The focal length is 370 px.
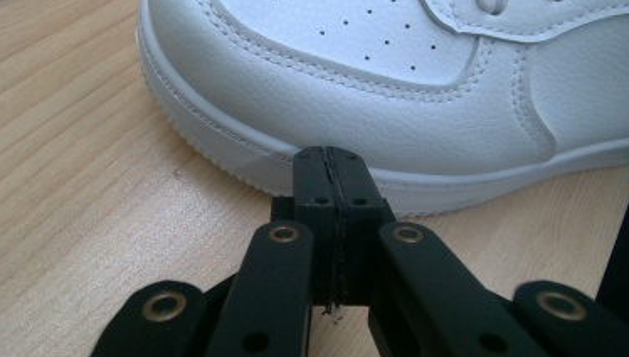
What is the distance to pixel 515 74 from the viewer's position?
11.2cm

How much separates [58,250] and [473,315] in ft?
0.387

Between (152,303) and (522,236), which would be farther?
(522,236)

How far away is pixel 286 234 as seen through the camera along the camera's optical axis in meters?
0.075

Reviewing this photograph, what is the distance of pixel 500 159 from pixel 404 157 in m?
0.041

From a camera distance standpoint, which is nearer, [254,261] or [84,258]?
[254,261]

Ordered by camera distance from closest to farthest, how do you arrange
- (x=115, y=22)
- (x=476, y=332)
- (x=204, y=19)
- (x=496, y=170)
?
(x=476, y=332), (x=204, y=19), (x=496, y=170), (x=115, y=22)

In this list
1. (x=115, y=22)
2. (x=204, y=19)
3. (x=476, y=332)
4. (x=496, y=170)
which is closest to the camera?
(x=476, y=332)

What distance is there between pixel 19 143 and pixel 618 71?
0.650 ft

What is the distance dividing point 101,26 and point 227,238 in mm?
103

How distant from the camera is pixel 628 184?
180 mm

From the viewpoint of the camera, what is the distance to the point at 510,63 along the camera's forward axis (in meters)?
0.111

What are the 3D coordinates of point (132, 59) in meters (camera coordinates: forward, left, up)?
(0.143, 0.073, 0.047)

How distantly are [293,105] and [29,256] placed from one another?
0.094 meters

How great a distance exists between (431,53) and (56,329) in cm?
13.6

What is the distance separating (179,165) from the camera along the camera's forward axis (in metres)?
0.130

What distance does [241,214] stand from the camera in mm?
129

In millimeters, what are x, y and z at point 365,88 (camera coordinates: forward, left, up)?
(92, -13, 23)

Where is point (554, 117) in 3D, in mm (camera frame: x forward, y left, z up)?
(121, -78, 20)

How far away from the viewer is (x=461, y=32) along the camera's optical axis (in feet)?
0.352

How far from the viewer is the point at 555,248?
6.11 inches

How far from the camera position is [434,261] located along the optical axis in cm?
6.7

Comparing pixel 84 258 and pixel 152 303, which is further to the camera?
pixel 84 258
